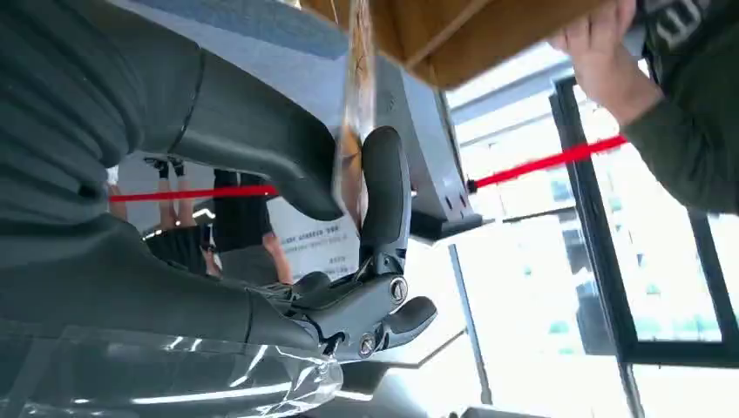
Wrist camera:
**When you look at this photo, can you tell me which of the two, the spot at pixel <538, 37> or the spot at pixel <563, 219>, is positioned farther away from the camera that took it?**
spot at pixel <563, 219>

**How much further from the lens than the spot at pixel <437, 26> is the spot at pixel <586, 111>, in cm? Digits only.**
292

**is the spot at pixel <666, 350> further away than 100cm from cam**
Yep

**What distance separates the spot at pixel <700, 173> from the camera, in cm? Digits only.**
66

